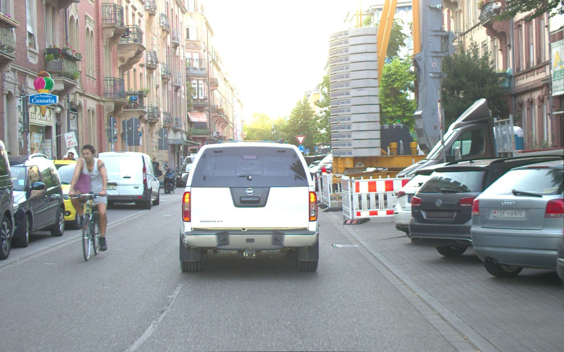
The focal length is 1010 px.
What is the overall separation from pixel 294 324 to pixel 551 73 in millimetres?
37229

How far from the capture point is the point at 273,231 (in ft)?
41.2

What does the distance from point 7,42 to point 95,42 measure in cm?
1695

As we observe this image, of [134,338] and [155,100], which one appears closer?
[134,338]

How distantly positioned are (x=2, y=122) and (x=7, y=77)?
60.8 inches

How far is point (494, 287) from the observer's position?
11577mm

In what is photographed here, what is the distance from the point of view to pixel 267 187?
12402 millimetres

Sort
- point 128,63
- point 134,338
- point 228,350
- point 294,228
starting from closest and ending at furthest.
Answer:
point 228,350 < point 134,338 < point 294,228 < point 128,63

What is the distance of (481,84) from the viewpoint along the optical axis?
47086 mm

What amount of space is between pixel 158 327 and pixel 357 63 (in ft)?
77.8

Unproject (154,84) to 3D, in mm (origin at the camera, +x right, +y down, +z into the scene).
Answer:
(-8072, -5612, 64930)

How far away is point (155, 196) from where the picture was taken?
31271 millimetres

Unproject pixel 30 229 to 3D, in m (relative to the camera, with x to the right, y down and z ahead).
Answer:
(-4.28, 0.98, 17.25)

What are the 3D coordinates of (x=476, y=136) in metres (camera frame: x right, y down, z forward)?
(4.94, -0.90, 25.23)

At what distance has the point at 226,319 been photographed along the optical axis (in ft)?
31.2

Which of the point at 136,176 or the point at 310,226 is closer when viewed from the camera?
the point at 310,226

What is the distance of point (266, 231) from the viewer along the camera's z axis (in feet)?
41.3

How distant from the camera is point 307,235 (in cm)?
1247

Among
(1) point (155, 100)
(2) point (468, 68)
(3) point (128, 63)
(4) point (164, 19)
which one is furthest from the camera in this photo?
(4) point (164, 19)

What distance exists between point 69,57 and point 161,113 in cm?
2667

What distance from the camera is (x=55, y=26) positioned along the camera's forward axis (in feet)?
121

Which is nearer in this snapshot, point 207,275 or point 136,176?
point 207,275

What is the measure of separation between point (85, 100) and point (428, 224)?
29055mm
